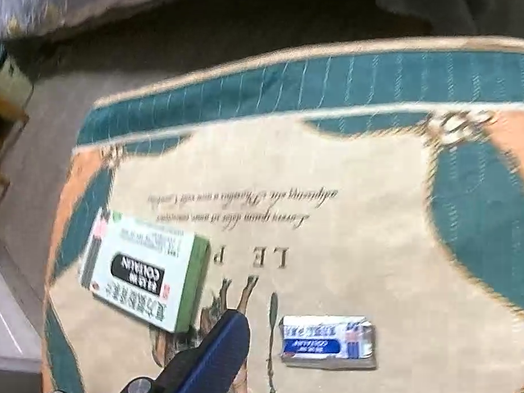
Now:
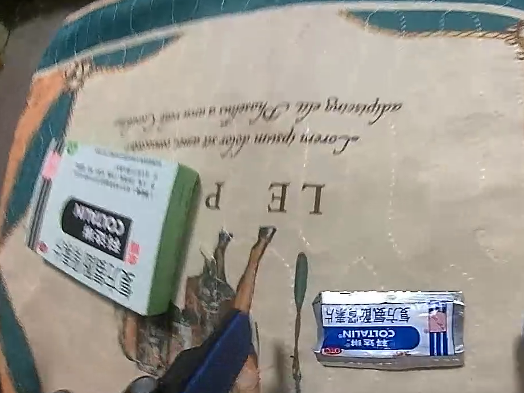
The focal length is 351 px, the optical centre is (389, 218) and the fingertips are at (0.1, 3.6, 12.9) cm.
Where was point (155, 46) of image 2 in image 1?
[173, 142]
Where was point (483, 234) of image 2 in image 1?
[391, 279]
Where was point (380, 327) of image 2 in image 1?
[318, 339]
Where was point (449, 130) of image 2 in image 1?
[370, 207]
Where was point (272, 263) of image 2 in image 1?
[256, 300]
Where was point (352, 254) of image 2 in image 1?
[305, 293]
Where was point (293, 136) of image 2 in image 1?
[268, 215]
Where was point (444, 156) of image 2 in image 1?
[366, 225]
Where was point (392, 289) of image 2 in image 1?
[327, 315]
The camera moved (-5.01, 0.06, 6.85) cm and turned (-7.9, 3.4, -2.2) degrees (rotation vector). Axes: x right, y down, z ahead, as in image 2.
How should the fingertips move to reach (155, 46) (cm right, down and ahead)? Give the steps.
In image 1: (173, 142)
Lens distortion: too large to triangulate
Depth ≈ 16.5 cm
Right of the camera ≈ -14.8 cm
Down from the camera ≈ -10.9 cm
Offset = (right, down, depth) - fingertips = (-14.8, -10.9, 16.5) - (0.1, 3.6, 12.9) = (-14.9, -14.5, 3.6) cm
Would closing now pinch that exact spot? no
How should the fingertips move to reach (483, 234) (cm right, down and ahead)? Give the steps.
In image 1: (391, 279)
Lens distortion: small
With the camera's turn undone = (391, 279) rotated by (7.9, -3.4, 2.2) degrees = (369, 230)
Disparity in x = 369 - 483 = -114 px
Pixels from centre = 369 - 389 = -20 px
Depth = (focal length × move right - pixels from centre × move ahead) / disparity = (351 × (-5.01) - (-20) × 6.85) / (-114) = (-1758.51 - (-137)) / (-114) = -1621.51 / (-114) = 14.2 cm
Right of the camera = (x - centre x) × depth / focal length = (483 - 389) × 14.2 / 351 = 3.8 cm
Down from the camera = (y - centre y) × depth / focal length = (234 - 218) × 14.2 / 351 = 0.6 cm
Offset = (right, down, depth) - fingertips = (3.8, 0.6, 14.2) - (0.1, 3.6, 12.9) = (3.7, -3.0, 1.3) cm
Would closing now pinch that exact spot? no
